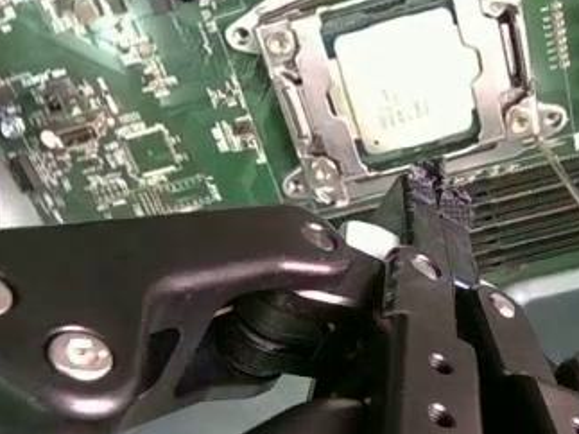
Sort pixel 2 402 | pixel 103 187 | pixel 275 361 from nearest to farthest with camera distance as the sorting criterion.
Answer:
pixel 2 402 < pixel 275 361 < pixel 103 187

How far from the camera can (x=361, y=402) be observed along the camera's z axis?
0.09m

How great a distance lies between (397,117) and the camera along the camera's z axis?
0.24 m

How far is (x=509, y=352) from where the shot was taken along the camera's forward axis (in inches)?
4.26

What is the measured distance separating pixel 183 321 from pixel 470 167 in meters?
0.18

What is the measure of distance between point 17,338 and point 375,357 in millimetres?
47

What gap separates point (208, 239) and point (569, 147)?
0.18 meters

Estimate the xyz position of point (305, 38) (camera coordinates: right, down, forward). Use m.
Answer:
(0.006, -0.056, 0.229)

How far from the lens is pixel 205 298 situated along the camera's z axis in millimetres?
96

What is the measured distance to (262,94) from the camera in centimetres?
24.6

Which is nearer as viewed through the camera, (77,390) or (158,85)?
(77,390)

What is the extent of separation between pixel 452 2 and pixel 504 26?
19 mm

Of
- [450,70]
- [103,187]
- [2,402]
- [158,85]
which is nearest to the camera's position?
[2,402]

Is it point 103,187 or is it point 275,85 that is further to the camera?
point 103,187

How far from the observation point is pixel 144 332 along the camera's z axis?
0.260 feet

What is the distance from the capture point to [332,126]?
241 mm

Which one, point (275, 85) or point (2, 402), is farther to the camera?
point (275, 85)

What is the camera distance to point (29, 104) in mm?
256

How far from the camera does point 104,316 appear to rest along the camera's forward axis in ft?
0.26

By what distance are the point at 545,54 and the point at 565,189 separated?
5.0cm

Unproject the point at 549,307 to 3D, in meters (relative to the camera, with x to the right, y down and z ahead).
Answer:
(0.100, 0.035, 0.262)

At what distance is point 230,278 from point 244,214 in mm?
16

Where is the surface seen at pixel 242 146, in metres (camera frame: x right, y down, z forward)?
(-0.016, -0.025, 0.256)
